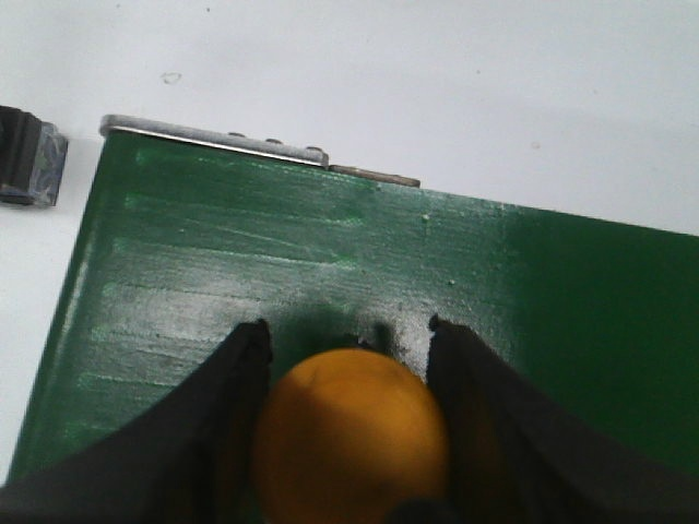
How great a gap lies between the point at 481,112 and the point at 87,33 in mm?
196

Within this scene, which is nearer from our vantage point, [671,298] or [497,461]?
[497,461]

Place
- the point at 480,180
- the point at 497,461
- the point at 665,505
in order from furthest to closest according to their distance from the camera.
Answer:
1. the point at 480,180
2. the point at 497,461
3. the point at 665,505

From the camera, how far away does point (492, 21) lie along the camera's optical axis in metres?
0.274

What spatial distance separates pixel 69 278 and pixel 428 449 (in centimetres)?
13.1

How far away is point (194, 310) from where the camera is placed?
173 mm

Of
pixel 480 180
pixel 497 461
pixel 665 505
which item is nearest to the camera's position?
pixel 665 505

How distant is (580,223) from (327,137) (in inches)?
4.93

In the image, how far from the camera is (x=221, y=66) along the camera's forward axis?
0.263 meters

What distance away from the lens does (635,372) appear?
0.175 m

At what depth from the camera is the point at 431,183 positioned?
0.258 meters

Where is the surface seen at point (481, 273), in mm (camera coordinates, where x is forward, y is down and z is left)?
(179, 12, -44)

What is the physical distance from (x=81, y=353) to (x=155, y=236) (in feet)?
0.140

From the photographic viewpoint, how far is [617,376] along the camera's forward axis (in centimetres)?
17.4

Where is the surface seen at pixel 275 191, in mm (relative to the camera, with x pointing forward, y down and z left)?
(181, -16, 25)

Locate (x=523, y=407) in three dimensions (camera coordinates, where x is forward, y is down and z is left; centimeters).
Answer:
(8.6, 2.7, -2.8)

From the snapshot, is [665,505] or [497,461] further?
[497,461]

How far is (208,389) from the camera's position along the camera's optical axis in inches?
3.55

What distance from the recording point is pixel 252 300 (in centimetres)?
17.4

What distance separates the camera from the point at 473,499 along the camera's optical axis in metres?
0.096

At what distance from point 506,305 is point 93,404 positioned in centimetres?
13.4

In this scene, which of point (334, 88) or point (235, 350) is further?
point (334, 88)

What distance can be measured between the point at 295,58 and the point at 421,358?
16.6cm
